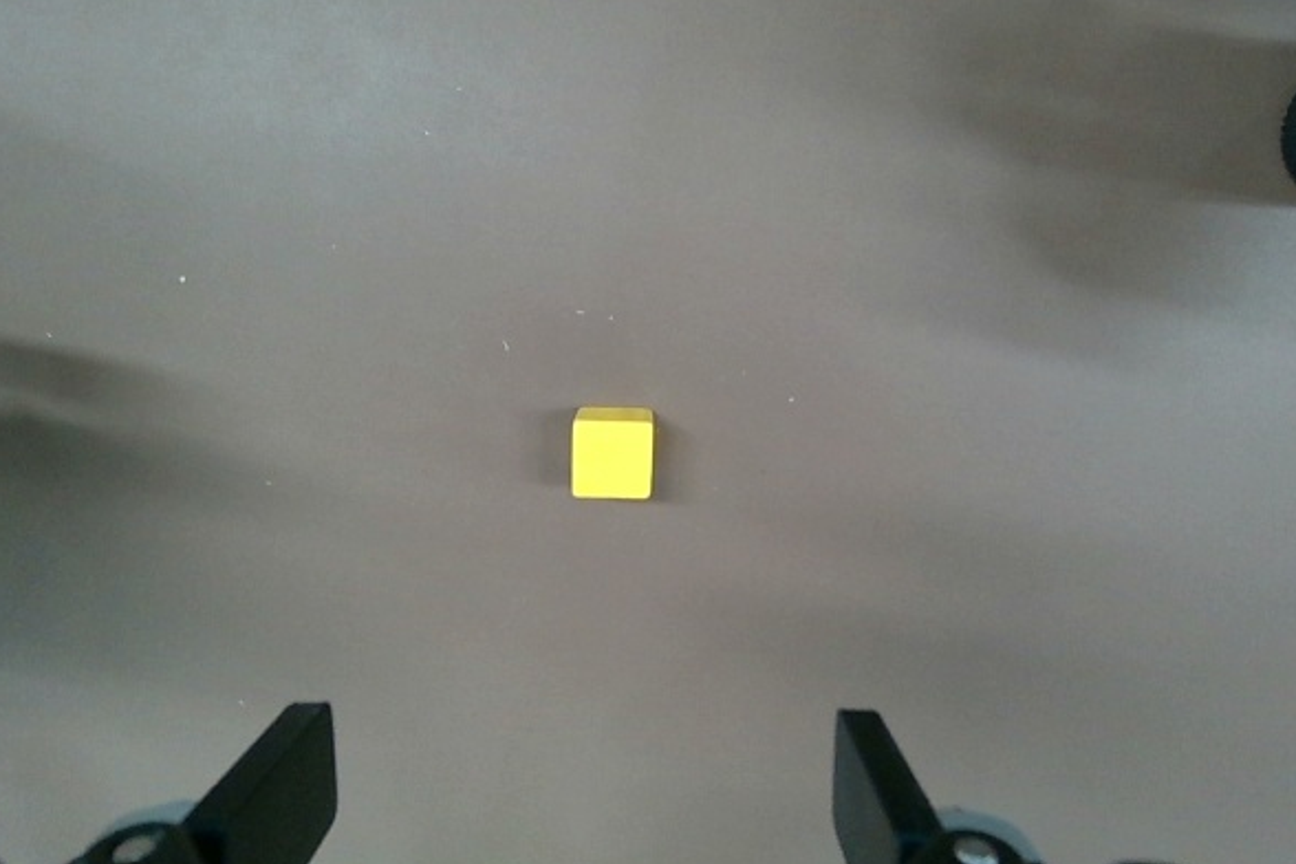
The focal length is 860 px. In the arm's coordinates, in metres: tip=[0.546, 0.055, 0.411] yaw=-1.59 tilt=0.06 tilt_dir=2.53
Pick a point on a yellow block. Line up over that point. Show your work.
Yellow block: pixel (616, 450)
Going straight down, the gripper lands at: (644, 418)
Gap right in the image ≈ -0.018 m
Gap up in the image ≈ -0.018 m
Image right, in the arm's axes = (cos(yaw), sin(yaw)) = (cos(-1.59), sin(-1.59)) = (-0.019, -1.000)
Image up, in the arm's axes = (-sin(yaw), cos(yaw)) = (1.000, -0.019)
Move = gap right × image right + gap up × image up = -0.018 × (-0.019, -1.000) + (-0.018) × (1.000, -0.019) = (-0.018, 0.018) m
New position = tip + move = (0.546, 0.055) + (-0.018, 0.018) = (0.528, 0.073) m
Length of the move = √((-0.018)² + 0.018²) = 0.025 m
Lined up before the move (within 0.02 m)? 0.025 ≥ 0.02, so no
